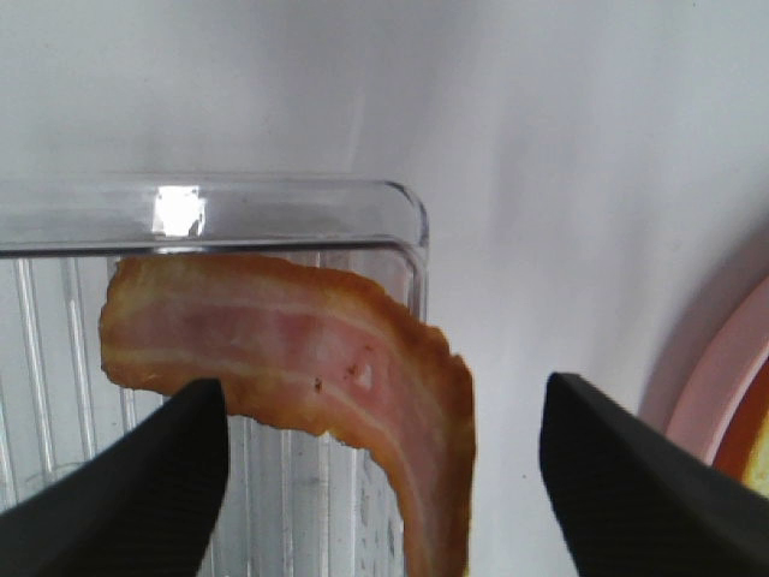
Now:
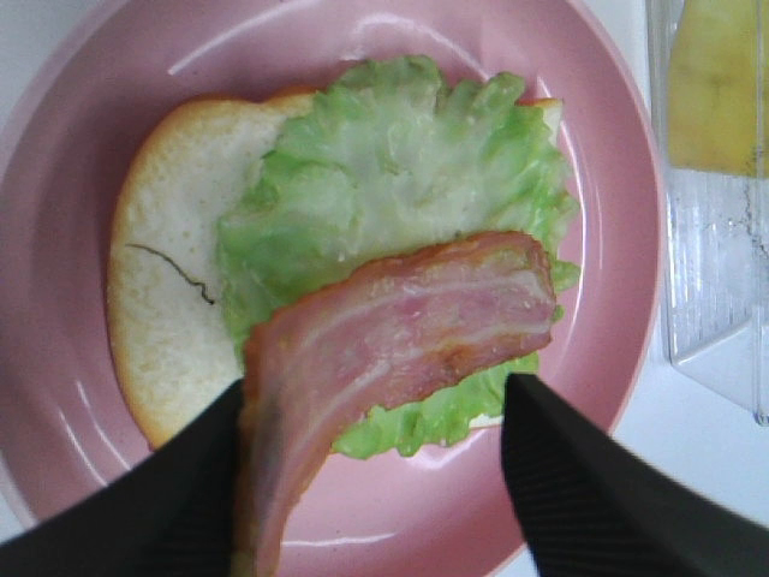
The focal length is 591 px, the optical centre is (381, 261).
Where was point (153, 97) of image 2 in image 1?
out of view
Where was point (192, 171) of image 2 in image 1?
out of view
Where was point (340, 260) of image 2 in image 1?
out of view
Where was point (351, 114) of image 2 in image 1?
out of view
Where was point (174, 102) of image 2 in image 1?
out of view
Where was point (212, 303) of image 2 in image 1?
out of view
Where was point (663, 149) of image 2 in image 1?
out of view
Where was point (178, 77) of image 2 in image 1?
out of view
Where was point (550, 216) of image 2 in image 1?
out of view
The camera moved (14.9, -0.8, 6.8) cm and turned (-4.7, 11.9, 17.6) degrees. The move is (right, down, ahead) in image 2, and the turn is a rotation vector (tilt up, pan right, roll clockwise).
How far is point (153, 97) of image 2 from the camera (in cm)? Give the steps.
Match in image 1: out of view, so can't triangulate
Estimated depth ≈ 14.4 cm
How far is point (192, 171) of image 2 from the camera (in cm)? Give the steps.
Match in image 1: out of view, so can't triangulate
Estimated depth ≈ 14.0 cm
